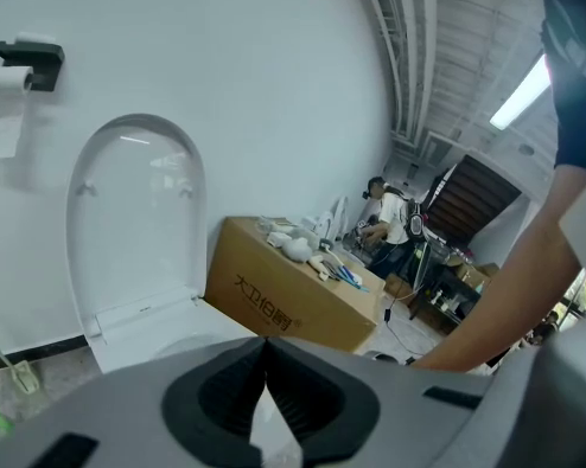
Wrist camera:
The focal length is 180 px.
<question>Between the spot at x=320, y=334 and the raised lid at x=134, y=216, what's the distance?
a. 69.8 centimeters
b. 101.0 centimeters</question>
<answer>a</answer>
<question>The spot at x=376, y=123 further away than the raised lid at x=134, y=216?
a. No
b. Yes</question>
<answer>b</answer>
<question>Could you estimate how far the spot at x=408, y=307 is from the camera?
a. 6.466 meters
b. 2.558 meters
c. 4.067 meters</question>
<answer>b</answer>
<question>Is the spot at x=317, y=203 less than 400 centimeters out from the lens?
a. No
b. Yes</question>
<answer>b</answer>
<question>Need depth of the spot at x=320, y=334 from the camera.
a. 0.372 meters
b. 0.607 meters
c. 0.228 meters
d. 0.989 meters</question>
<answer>b</answer>
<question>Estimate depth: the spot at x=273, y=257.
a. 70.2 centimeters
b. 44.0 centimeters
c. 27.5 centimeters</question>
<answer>a</answer>
